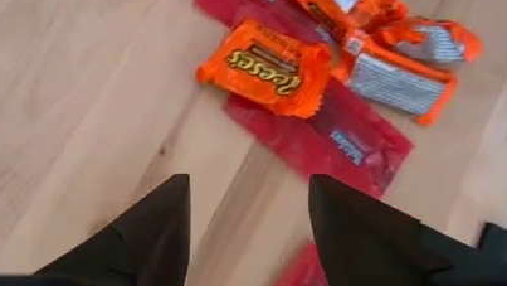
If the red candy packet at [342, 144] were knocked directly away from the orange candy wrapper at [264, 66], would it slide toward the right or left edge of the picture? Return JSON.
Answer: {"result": "right"}
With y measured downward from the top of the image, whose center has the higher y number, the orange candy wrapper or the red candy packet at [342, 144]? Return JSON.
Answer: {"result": "the red candy packet"}
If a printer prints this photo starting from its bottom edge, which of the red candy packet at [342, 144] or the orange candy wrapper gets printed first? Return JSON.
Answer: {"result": "the red candy packet"}
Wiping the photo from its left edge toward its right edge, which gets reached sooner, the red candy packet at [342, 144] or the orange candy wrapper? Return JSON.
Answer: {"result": "the orange candy wrapper"}
